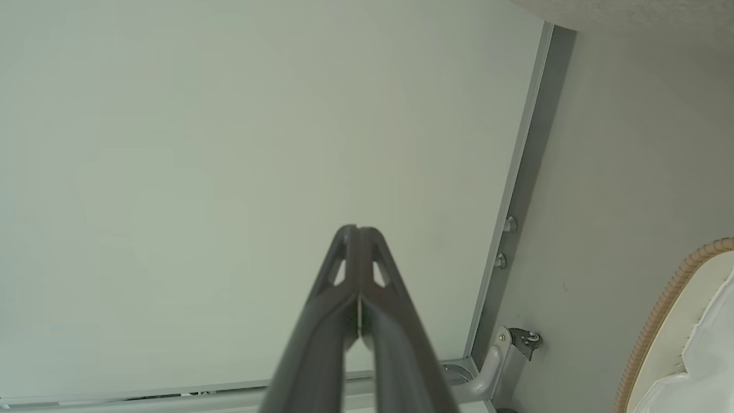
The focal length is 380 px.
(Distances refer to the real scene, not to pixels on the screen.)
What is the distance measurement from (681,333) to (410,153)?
0.498 m

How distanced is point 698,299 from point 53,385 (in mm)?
1240

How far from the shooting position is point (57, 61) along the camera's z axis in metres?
0.585

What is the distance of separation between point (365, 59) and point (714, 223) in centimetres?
53.2

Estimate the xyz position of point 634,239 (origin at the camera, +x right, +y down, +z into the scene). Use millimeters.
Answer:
(391, 49, 578)

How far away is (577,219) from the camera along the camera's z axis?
70.7cm

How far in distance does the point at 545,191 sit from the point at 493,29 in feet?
1.068

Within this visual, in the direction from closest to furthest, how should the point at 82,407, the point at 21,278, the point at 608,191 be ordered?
1. the point at 608,191
2. the point at 21,278
3. the point at 82,407

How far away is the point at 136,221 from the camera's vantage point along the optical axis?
719 millimetres

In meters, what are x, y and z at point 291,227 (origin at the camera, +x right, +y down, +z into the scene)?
(-0.156, 0.043, 0.791)

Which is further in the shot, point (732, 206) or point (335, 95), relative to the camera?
point (335, 95)

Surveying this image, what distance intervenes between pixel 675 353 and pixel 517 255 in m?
0.517

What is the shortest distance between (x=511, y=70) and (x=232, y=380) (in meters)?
0.940

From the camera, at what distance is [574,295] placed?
0.716m

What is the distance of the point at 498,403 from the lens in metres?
0.964

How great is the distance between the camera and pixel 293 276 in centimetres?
84.1

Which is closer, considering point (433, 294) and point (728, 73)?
point (728, 73)

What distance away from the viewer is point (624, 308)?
1.967ft

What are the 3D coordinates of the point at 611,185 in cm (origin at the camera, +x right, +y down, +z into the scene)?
(38.1, -3.2, 62.3)

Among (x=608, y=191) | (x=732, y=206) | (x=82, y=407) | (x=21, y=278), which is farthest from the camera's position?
(x=82, y=407)

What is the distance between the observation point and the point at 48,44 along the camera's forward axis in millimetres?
573

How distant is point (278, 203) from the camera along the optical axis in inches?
30.03

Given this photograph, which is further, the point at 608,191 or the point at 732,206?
the point at 608,191
